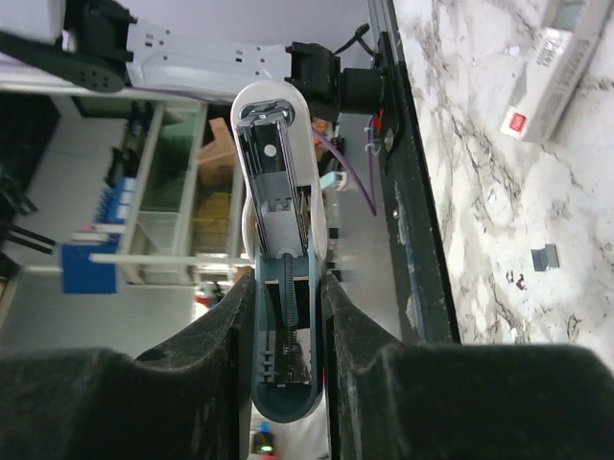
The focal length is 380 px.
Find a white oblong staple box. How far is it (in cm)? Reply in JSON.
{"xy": [557, 59], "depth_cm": 18.2}
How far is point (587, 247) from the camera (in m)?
0.184
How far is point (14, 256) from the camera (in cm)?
254.4
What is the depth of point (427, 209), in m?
0.396
